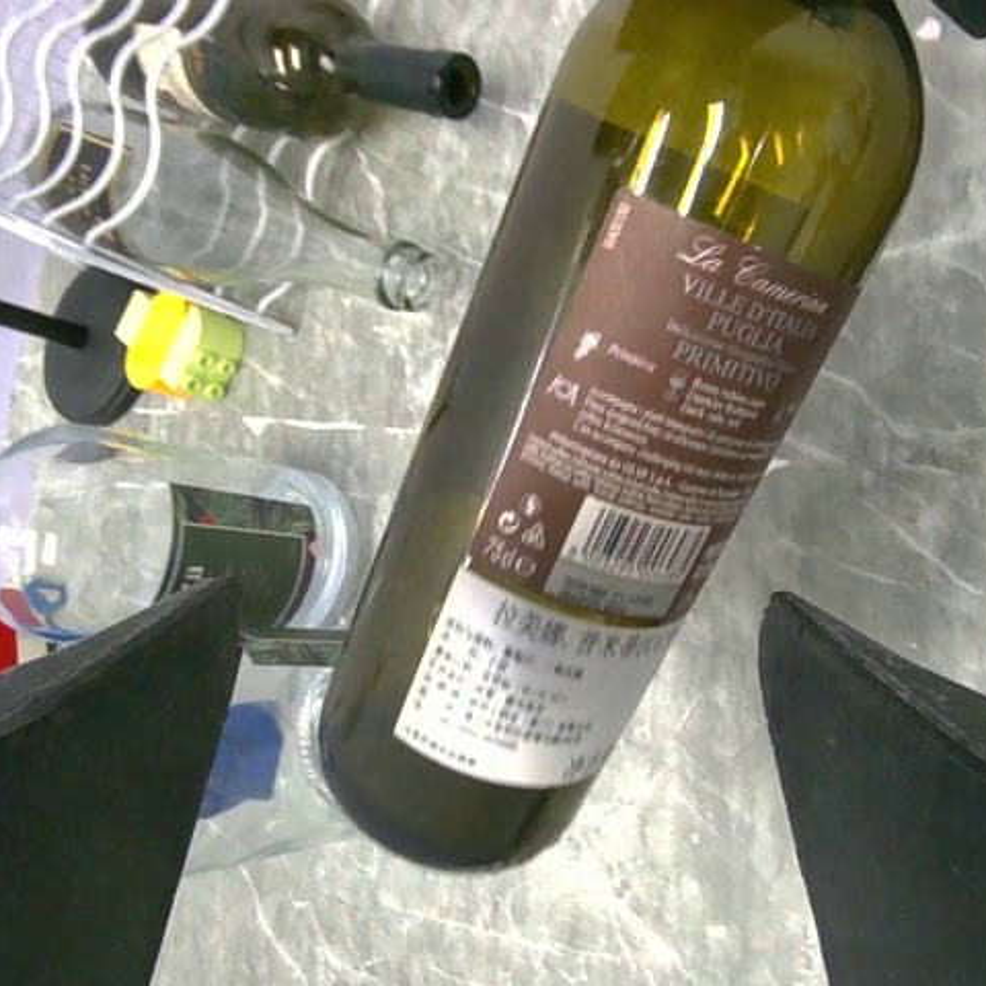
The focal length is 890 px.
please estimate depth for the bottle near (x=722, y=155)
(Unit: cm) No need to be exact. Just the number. 15
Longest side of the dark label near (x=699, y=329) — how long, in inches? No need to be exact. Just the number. 3
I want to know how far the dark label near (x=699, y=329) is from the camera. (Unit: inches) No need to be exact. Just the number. 6
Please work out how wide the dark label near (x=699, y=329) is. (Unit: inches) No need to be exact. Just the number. 2
